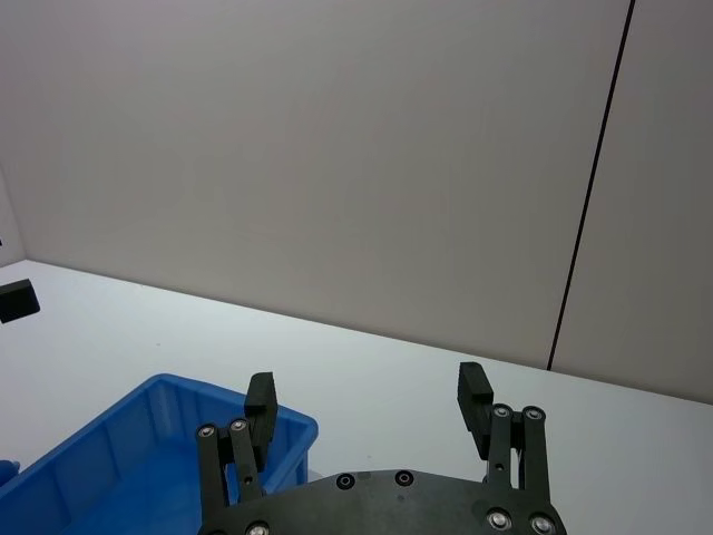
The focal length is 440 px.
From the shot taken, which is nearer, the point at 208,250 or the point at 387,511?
the point at 387,511

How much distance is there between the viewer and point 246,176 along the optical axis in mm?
614

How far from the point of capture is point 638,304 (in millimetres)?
492

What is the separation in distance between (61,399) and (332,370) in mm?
313

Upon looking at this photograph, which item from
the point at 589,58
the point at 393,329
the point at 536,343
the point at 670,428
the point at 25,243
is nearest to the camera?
the point at 589,58

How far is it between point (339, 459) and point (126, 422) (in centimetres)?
19.8

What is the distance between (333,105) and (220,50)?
16.9cm

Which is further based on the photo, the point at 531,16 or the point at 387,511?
the point at 531,16

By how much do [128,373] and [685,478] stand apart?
0.609m

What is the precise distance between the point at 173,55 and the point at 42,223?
455 mm

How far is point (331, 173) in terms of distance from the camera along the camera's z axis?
567 millimetres

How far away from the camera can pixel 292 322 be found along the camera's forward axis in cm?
64.8

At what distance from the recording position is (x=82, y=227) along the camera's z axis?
77.1 centimetres

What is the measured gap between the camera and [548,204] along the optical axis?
48.7 centimetres

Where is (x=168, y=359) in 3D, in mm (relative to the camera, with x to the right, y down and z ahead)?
(-240, 118, 564)

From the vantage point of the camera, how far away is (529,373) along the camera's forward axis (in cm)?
54.4

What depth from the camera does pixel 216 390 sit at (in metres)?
0.402

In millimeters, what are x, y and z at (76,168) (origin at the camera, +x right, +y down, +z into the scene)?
(-461, -164, 721)

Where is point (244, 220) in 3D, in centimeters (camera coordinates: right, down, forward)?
(-16.1, -7.0, 64.3)

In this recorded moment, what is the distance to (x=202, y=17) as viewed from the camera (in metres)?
0.550

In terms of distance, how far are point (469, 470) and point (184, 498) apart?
0.855 ft

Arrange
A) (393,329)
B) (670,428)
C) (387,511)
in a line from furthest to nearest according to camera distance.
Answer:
(393,329) > (670,428) > (387,511)

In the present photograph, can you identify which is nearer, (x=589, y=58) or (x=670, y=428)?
(x=589, y=58)
